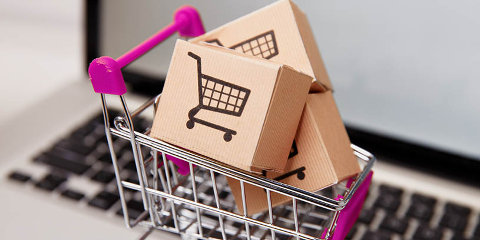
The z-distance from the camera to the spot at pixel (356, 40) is 19.2 inches.
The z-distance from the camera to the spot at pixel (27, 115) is 21.0 inches.
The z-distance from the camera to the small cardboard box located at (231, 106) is 11.3 inches.
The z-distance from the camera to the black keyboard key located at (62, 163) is 18.4 inches.
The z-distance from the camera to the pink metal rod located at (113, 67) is 11.4 inches.
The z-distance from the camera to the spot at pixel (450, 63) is 18.1 inches.
